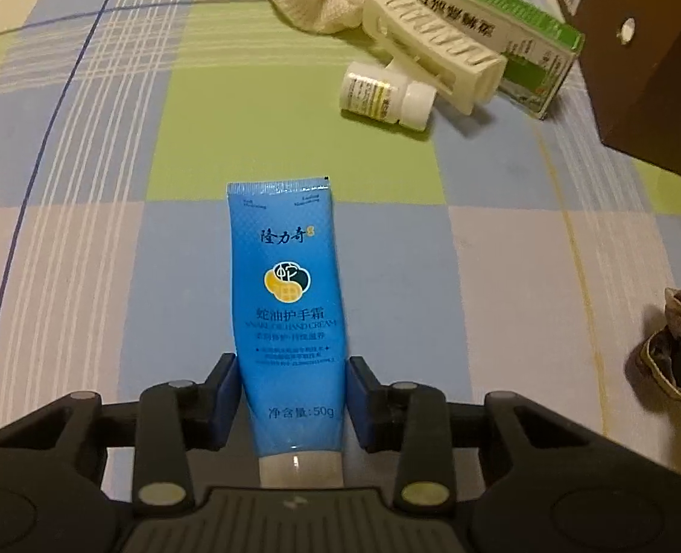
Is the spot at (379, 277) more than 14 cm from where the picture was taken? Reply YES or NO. YES.
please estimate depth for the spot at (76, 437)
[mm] Around 71 mm.
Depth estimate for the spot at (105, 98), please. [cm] Roughly 22.5 cm.
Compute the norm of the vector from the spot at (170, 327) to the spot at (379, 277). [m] About 0.093 m apart.
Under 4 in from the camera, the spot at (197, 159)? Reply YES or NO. NO.
